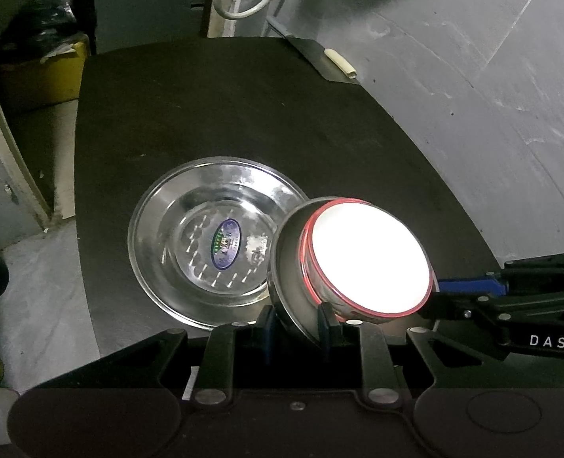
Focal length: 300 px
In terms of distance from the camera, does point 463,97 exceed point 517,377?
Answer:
Yes.
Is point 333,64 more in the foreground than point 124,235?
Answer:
No.
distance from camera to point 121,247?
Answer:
Approximately 24.4 cm.
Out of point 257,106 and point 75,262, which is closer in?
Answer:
Point 257,106, it seems.
